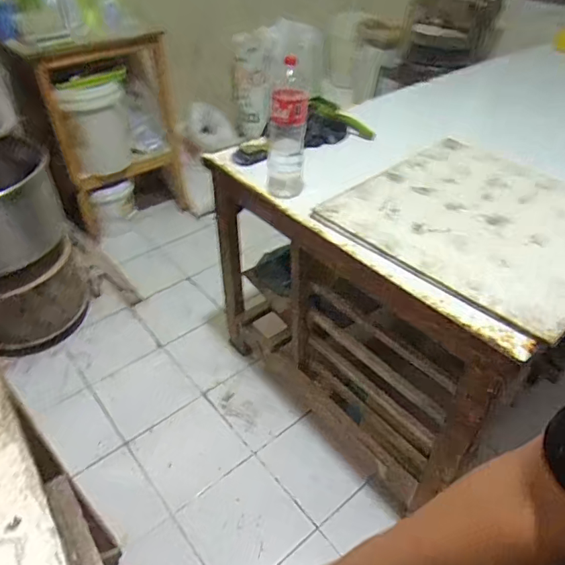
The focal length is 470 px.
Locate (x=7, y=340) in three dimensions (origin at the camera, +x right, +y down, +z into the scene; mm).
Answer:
(-1119, 236, 1911)

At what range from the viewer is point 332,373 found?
1506 mm

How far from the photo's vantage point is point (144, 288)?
2419mm

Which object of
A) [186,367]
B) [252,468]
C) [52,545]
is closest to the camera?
[52,545]

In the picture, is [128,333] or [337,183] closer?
[337,183]

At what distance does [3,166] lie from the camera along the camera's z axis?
1.86 m

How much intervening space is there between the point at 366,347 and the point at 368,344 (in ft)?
0.07

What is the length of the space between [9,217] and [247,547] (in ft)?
4.97

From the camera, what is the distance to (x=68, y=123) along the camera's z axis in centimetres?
233.0

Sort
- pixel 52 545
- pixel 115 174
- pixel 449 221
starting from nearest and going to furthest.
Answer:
1. pixel 52 545
2. pixel 449 221
3. pixel 115 174

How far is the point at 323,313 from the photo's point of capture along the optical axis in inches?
55.28

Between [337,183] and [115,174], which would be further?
[115,174]

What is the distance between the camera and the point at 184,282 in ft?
7.74

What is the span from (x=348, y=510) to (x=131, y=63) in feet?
7.27

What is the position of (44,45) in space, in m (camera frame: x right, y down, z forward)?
(-1.081, -1.078, 2.133)

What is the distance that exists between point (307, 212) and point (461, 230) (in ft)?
1.21

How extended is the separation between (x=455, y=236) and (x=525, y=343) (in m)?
0.35

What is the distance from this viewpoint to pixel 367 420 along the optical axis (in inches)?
57.00

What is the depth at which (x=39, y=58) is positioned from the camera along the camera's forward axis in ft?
7.09

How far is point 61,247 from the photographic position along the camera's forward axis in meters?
2.21

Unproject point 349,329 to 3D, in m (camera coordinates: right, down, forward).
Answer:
(0.189, 0.134, 1.330)

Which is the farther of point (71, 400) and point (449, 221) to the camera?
point (71, 400)

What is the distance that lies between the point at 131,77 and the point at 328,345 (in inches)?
70.76
